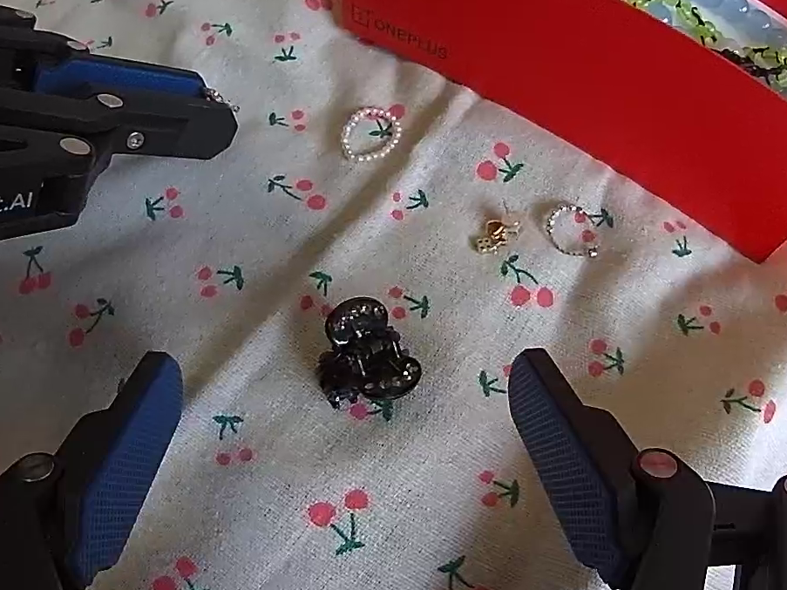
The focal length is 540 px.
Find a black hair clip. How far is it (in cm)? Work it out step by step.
Pixel: (367, 361)
Endpoints: (332, 311), (384, 400)
Apparent size = sqrt((384 - 332)^2 + (400 - 311)^2) = 103 px
Actual size: about 2.4 cm
Depth = focal length * actual size / apparent size = 540 * 2.4 / 103 = 12.6 cm
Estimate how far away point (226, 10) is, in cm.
19.9
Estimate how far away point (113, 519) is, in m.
0.072
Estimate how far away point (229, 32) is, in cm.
19.2
